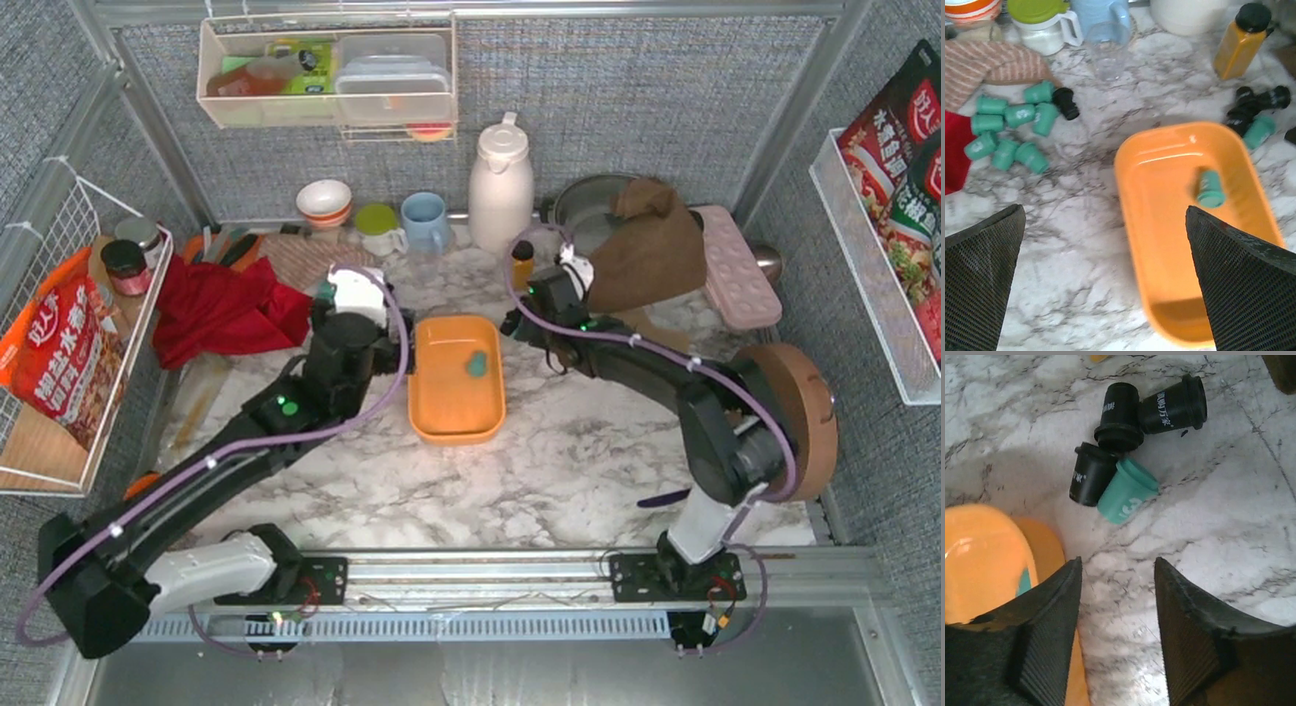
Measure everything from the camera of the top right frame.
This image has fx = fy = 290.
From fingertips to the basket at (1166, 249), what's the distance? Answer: 9.6 in
